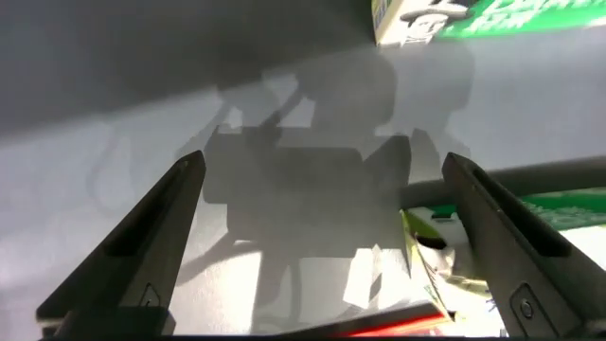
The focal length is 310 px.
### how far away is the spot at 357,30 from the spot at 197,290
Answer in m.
0.161 metres

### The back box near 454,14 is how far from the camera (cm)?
12.5 centimetres

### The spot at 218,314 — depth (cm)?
16.7 centimetres

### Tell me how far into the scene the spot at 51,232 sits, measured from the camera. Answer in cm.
16.7 centimetres

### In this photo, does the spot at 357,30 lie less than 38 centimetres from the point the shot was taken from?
yes

